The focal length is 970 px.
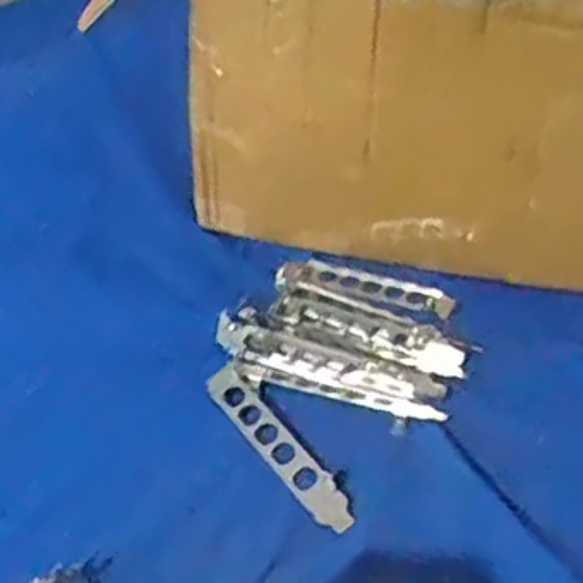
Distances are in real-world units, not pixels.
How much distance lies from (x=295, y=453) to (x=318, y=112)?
0.20 metres

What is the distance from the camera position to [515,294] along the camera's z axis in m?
0.61

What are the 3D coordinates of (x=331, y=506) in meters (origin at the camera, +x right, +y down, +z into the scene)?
(0.020, 0.108, 0.486)

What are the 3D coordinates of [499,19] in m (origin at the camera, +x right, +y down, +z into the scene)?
(0.104, -0.136, 0.491)

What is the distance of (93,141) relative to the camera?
65.0 centimetres

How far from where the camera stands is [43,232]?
0.62 metres

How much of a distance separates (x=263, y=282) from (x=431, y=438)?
6.49 inches

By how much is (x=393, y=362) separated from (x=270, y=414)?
0.08 meters

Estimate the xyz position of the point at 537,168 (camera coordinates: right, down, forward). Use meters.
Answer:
(0.143, -0.071, 0.567)

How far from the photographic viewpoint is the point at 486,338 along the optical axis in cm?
57.2

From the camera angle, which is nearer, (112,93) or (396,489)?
(396,489)

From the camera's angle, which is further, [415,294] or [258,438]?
[415,294]

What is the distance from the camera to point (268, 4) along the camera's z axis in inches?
21.07

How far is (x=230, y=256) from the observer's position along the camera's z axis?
0.64 meters

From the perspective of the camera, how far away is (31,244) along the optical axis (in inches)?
24.28

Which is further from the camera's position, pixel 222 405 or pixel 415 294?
pixel 415 294

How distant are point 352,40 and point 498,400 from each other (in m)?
0.21

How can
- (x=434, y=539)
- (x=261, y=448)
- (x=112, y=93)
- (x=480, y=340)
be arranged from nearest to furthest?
(x=434, y=539), (x=261, y=448), (x=480, y=340), (x=112, y=93)

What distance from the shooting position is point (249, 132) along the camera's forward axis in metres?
0.60

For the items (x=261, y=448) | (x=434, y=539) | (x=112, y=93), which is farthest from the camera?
(x=112, y=93)

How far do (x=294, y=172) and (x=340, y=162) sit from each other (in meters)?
0.03

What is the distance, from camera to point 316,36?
0.54 metres

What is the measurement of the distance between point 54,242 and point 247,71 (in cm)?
16.4
